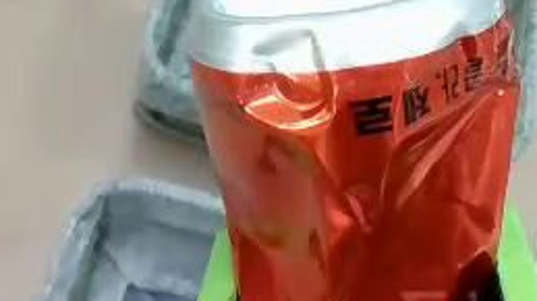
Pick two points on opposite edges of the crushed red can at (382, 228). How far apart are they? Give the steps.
Real span ≈ 4.4 cm
Opposite edges: (233, 247), (500, 214)
Apparent span = √((500 − 233)² + (247 − 214)²) = 269 px
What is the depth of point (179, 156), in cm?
45.8
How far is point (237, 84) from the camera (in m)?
0.104
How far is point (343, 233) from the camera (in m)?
0.106
